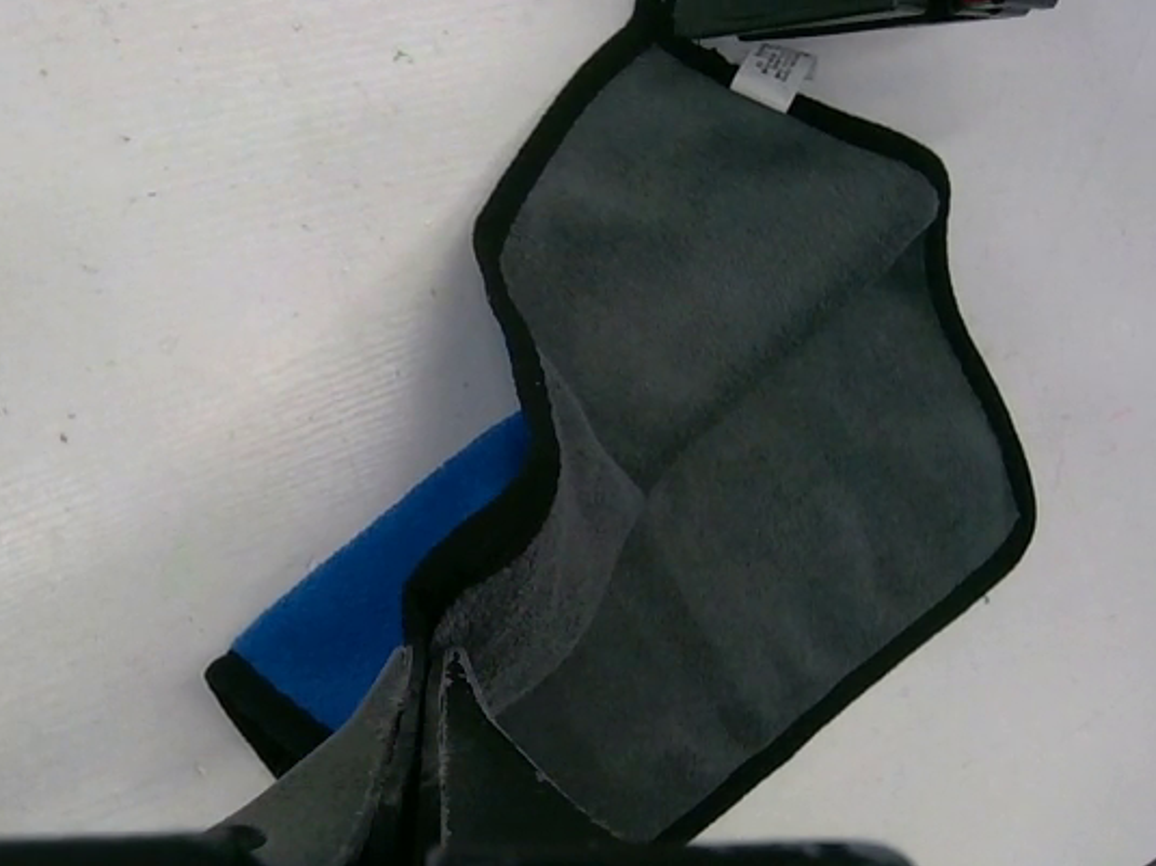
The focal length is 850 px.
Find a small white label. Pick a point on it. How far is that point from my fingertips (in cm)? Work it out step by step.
Where the fingertips would meet: at (434, 658), depth ≈ 14.8 cm
Small white label: at (776, 70), depth ≈ 29.6 cm
Ahead = object depth - fingertip depth = 29.6 - 14.8 = 14.8 cm
Right of the fingertips ≈ 11.3 cm
Down from the fingertips ≈ -18.4 cm
Distance = √(ahead² + right² + down²) = √(14.8² + 11.3² + (-18.4)²) = 26.2 cm
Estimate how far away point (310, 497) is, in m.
0.255
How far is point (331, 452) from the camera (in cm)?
25.8
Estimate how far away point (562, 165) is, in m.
0.277
